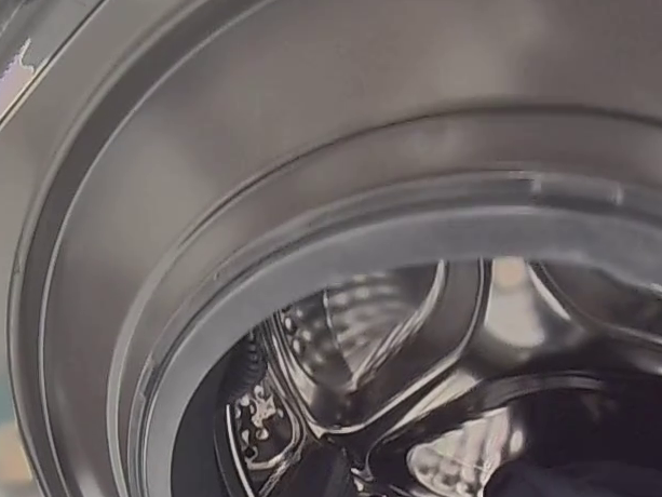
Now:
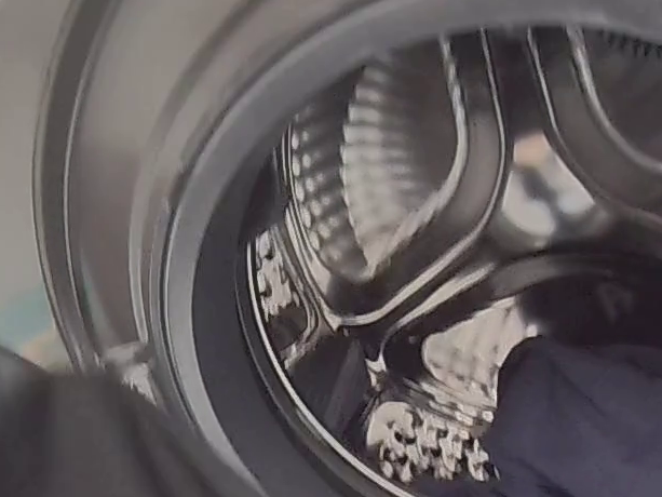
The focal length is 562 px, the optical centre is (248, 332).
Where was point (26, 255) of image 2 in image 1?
[6, 414]
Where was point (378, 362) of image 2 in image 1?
[364, 471]
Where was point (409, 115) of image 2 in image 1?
hidden
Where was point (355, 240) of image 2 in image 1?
[339, 349]
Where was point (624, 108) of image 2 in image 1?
hidden
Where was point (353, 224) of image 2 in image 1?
[337, 337]
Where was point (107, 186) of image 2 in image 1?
[82, 363]
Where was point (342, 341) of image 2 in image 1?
[328, 450]
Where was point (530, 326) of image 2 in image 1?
[515, 434]
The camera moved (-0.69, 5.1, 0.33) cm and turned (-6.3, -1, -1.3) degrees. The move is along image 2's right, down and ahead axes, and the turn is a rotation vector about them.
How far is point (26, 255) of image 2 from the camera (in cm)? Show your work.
In image 1: (6, 414)
Lens distortion: too large to triangulate
Depth by eye: about 29.1 cm
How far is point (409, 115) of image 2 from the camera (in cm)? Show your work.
In image 1: hidden, so can't triangulate
Depth by eye: about 43.8 cm
